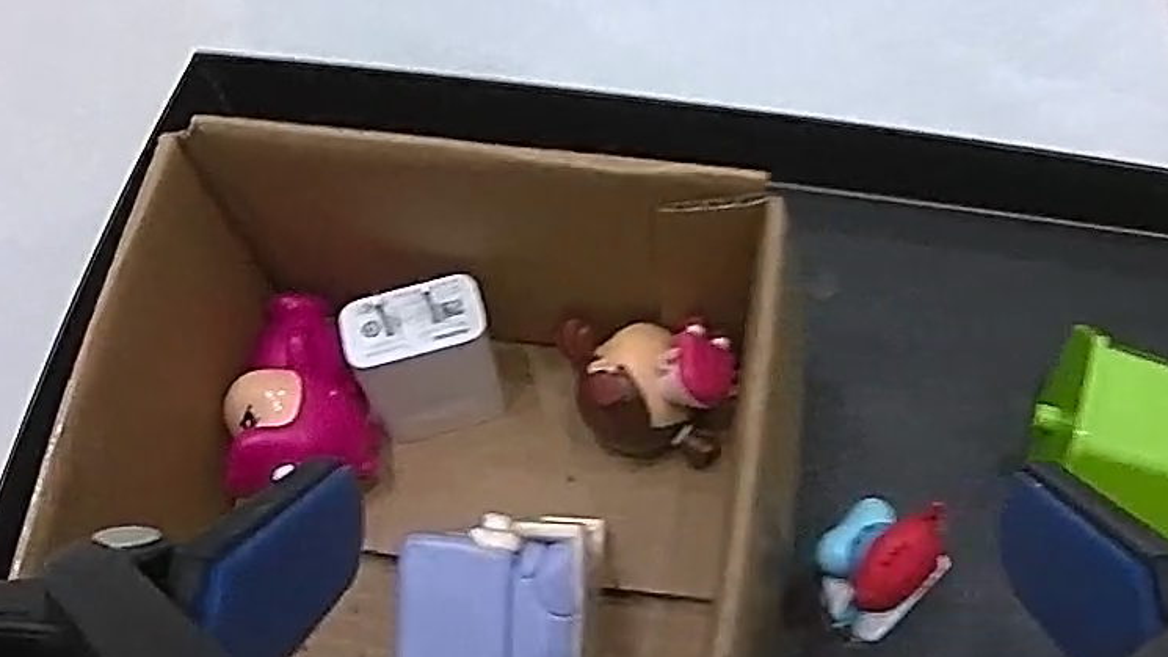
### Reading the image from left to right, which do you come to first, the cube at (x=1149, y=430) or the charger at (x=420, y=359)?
the charger

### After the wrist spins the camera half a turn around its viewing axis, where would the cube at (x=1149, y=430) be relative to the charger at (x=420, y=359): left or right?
left

